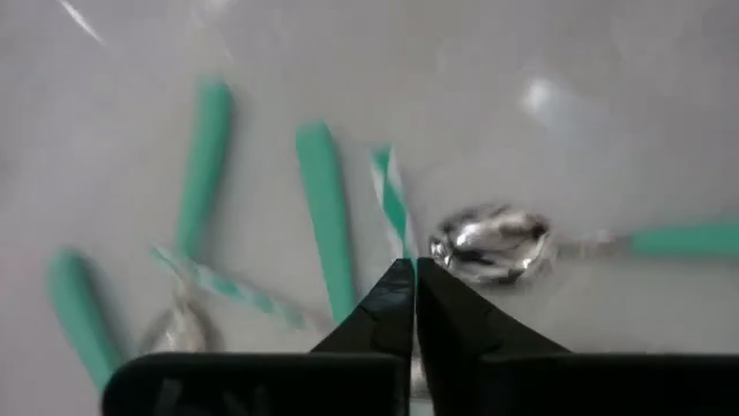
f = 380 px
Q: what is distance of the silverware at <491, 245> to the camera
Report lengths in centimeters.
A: It's roughly 16.6 cm from the lens.
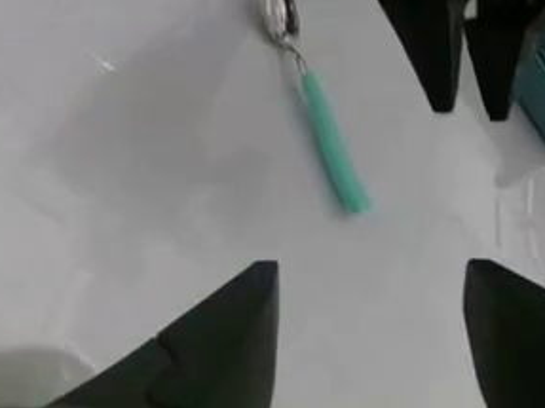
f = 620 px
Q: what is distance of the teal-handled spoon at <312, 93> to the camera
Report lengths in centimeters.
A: It's roughly 43.8 cm from the lens.
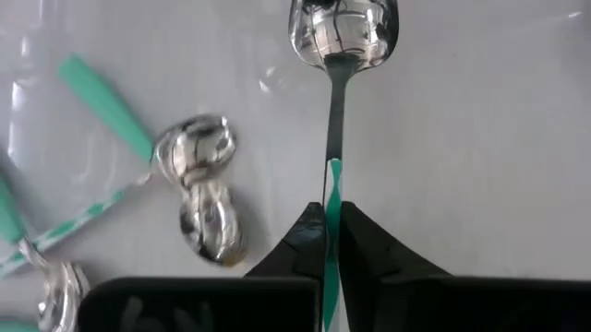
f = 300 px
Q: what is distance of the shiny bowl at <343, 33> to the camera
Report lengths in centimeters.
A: It's roughly 10.9 cm from the lens.
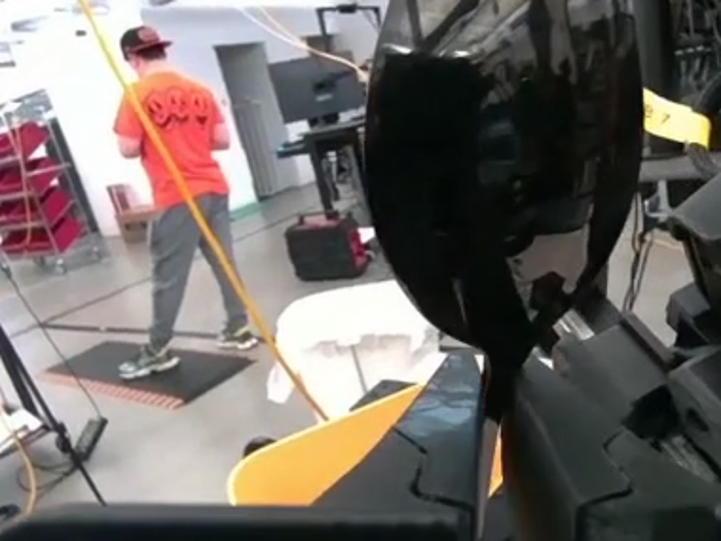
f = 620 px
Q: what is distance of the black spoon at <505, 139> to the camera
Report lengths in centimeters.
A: It's roughly 8.0 cm from the lens.
